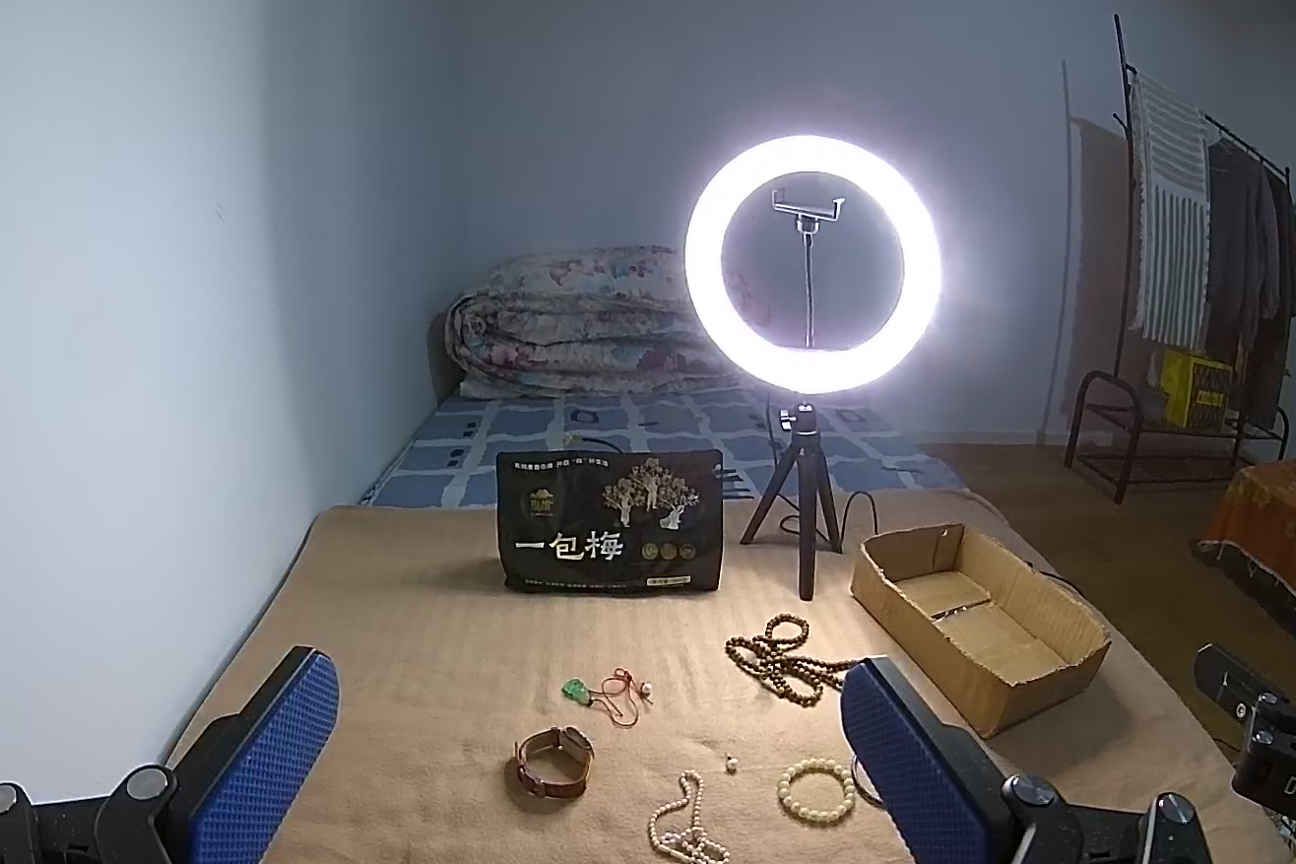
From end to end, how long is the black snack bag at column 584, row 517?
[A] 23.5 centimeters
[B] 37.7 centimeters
A
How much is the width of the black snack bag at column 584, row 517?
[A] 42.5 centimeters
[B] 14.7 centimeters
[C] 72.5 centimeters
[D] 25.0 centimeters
B
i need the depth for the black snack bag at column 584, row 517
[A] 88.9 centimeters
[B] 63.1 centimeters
B
